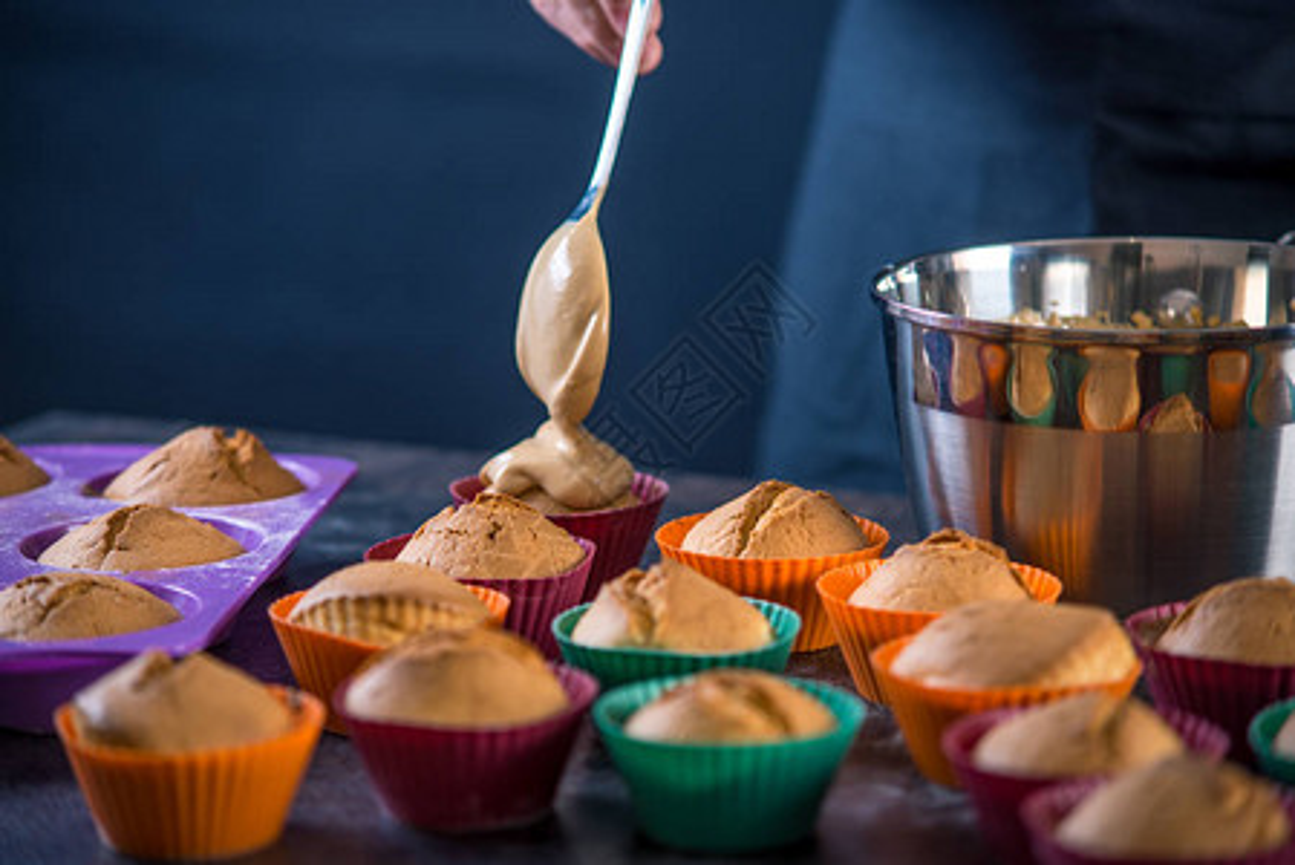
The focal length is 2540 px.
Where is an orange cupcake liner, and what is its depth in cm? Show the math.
Pixel: (958, 704)
Opposite edges: (895, 713), (1132, 690)
Size in pixels = √((1132 - 895)² + (713 - 690)²) = 238 px
Real size ≈ 6.6 cm
Distance from the camera = focal length · real size / size in pixels = 2540 · 6.6 / 238 = 70.4 cm
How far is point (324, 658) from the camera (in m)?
0.753
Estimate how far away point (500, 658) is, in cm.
69.1
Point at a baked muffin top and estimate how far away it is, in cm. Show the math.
Pixel: (1016, 647)
Opposite edges: (895, 658), (1129, 644)
Size in pixels = √((1129 - 895)² + (658 - 644)²) = 234 px
Real size ≈ 6.5 cm
Distance from the camera = focal length · real size / size in pixels = 2540 · 6.5 / 234 = 70.6 cm
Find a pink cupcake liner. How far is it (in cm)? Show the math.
Pixel: (471, 765)
Opposite edges: (370, 779), (569, 751)
Size in pixels = √((569 - 370)² + (779 - 751)²) = 201 px
Real size ≈ 5.4 cm
Distance from the camera = focal length · real size / size in pixels = 2540 · 5.4 / 201 = 68.2 cm
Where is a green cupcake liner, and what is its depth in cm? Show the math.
Pixel: (725, 777)
Opposite edges: (621, 774), (832, 777)
Size in pixels = √((832 - 621)² + (777 - 774)²) = 211 px
Real size ≈ 5.5 cm
Distance from the camera = focal length · real size / size in pixels = 2540 · 5.5 / 211 = 66.2 cm
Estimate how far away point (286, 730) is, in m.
0.677
